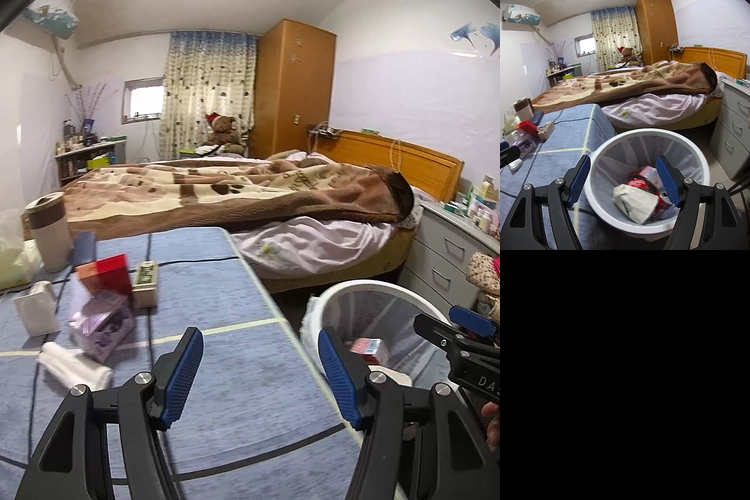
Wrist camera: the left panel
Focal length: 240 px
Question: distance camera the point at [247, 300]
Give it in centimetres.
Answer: Roughly 30.8 centimeters from the viewpoint.

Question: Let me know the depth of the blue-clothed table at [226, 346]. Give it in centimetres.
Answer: Close to 24.0 centimeters.

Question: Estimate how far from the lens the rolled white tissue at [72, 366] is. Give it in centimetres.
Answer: I'd say 16.7 centimeters.

